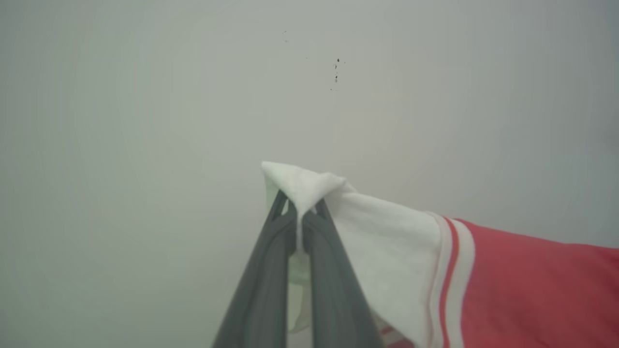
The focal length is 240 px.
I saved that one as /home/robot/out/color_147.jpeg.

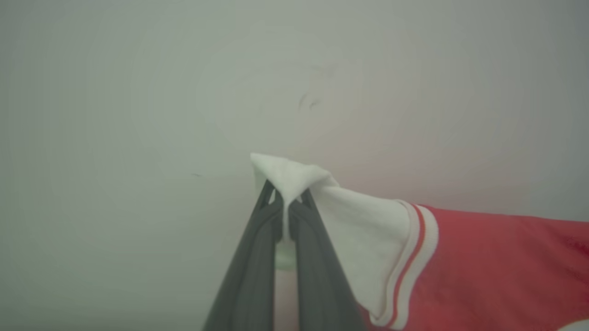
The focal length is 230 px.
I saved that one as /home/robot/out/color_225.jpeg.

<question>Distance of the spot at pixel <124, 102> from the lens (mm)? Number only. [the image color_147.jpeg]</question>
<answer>366</answer>
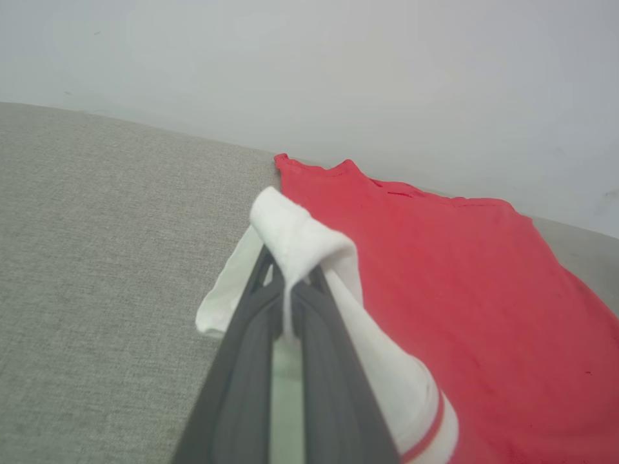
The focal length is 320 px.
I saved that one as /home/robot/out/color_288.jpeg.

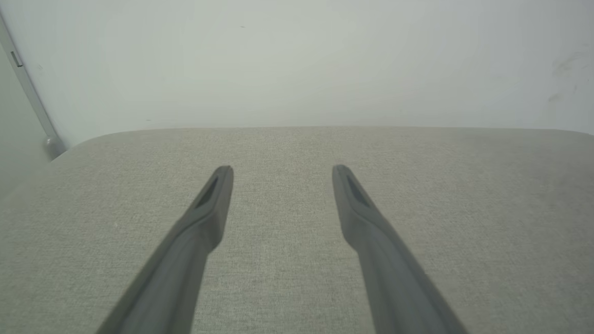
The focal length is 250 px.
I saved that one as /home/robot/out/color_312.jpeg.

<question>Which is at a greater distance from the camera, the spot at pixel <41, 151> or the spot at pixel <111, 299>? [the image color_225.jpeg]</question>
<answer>spot at pixel <111, 299></answer>
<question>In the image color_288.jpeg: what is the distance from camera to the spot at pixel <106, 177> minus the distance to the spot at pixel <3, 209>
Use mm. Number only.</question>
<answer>57</answer>
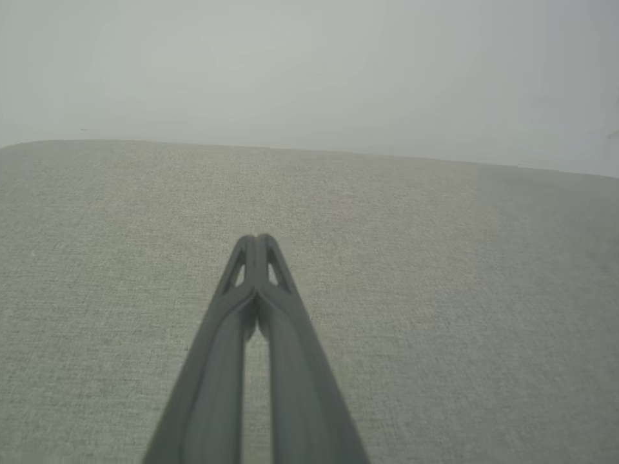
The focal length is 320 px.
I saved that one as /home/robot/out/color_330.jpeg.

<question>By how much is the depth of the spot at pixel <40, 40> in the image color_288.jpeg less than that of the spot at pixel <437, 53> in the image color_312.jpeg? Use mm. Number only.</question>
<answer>130</answer>
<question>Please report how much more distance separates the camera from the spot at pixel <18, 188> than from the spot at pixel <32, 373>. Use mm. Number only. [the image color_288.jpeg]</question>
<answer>85</answer>
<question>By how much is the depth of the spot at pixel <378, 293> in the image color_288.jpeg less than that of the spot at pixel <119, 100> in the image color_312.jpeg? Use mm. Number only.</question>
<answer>383</answer>
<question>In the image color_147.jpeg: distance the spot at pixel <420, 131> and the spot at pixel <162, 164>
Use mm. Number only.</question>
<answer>443</answer>
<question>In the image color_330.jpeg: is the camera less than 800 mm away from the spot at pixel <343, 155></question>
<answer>Yes.</answer>
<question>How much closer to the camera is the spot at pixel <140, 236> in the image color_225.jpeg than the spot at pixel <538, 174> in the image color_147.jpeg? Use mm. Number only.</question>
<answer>190</answer>
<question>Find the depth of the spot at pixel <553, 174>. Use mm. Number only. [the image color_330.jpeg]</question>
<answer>506</answer>
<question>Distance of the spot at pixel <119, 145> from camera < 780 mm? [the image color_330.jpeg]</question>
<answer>Yes.</answer>
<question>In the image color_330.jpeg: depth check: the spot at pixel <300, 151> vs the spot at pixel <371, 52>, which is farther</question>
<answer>spot at pixel <371, 52></answer>
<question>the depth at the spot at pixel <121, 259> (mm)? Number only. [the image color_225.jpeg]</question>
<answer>299</answer>
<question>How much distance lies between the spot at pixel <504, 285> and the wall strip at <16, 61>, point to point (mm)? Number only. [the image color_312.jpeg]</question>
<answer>994</answer>
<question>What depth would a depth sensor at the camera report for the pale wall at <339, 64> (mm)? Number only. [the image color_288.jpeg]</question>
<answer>507</answer>
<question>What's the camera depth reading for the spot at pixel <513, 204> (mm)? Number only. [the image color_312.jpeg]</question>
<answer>294</answer>
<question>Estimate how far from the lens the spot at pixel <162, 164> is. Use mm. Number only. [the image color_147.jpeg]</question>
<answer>380</answer>
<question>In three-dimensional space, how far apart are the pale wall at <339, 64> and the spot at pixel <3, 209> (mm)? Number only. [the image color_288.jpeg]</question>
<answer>476</answer>
